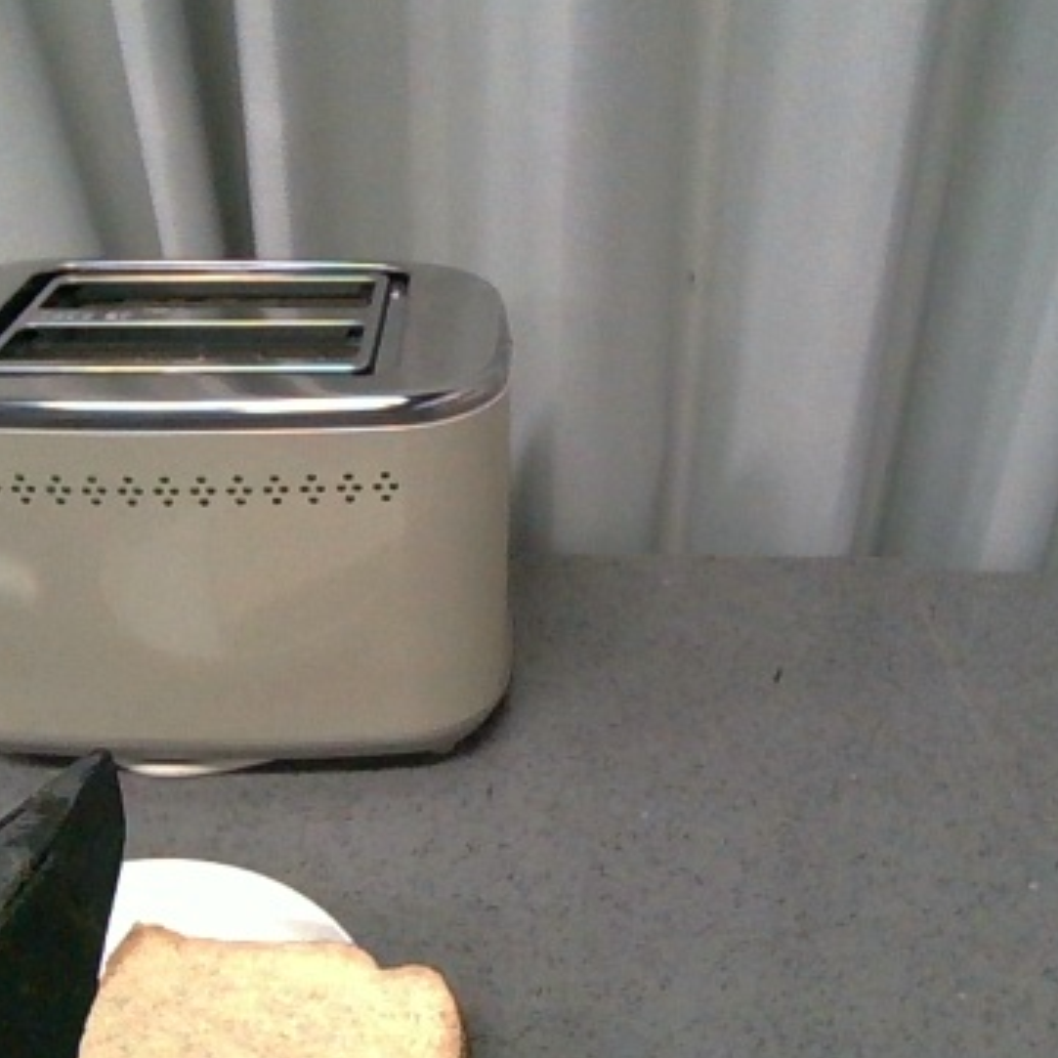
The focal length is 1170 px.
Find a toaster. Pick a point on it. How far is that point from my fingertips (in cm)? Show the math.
Where the fingertips would meet: pixel (574, 783), depth ≈ 10.0 cm
Toaster: pixel (197, 493), depth ≈ 42.7 cm
Ahead = object depth − fingertip depth = 42.7 − 10.0 = 32.7 cm
Right of the fingertips ≈ -11.2 cm
Down from the fingertips ≈ -3.3 cm
Distance = √(ahead² + right² + down²) = √(32.7² + (-11.2)² + (-3.3)²) = 34.7 cm
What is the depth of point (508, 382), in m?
0.445
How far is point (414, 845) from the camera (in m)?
0.472
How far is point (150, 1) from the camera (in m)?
0.532
